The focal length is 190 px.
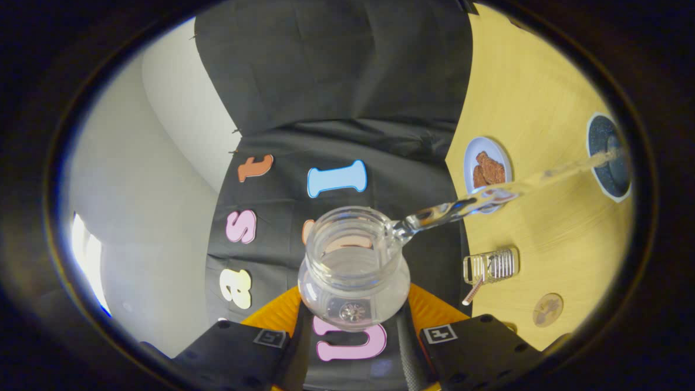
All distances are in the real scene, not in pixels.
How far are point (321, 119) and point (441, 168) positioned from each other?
0.820m

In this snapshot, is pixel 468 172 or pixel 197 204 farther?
pixel 197 204

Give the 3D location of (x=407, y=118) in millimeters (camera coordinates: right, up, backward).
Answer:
(349, 533, -1034)

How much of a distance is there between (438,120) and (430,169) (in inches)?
17.42

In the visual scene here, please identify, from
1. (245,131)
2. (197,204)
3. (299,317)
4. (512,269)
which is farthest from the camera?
(197,204)

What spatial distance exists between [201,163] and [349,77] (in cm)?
191.3

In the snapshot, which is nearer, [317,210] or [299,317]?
[299,317]

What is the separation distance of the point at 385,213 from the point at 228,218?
920 millimetres

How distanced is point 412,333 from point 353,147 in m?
1.024

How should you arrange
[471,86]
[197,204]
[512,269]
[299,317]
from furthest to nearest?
1. [197,204]
2. [471,86]
3. [512,269]
4. [299,317]

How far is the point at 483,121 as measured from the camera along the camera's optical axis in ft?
1.273

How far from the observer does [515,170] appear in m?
0.292

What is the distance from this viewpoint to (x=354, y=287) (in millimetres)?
84

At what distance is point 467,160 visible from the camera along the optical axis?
1.605 ft

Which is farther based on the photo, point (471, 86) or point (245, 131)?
point (245, 131)

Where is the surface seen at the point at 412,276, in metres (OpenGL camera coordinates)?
(0.246, -0.350, -0.638)

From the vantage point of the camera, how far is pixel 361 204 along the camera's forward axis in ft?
2.809

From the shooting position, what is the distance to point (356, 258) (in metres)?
0.094

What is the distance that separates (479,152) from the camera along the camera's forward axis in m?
0.425

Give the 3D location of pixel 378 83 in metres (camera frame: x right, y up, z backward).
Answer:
(0.158, 0.694, -0.862)

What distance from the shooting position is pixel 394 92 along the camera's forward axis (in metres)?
0.894

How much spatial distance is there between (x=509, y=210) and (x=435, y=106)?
0.864 metres

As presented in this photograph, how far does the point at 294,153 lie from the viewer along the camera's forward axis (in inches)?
45.84
